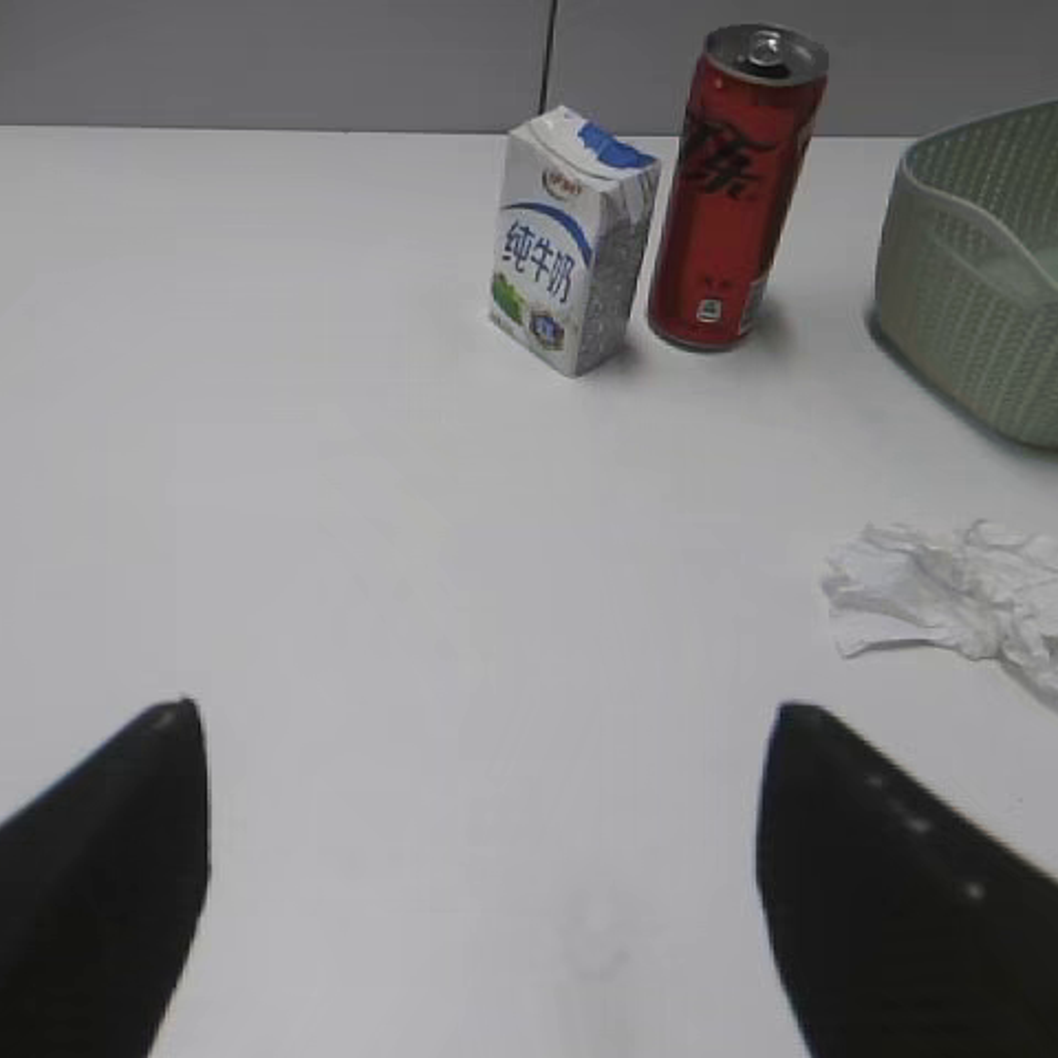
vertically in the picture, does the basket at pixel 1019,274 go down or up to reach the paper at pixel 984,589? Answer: down
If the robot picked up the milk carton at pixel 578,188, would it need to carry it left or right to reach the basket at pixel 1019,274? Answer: right
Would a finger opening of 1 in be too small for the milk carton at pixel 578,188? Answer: Yes
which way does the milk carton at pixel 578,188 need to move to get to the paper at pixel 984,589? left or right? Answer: right
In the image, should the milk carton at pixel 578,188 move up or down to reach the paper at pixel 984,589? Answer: down
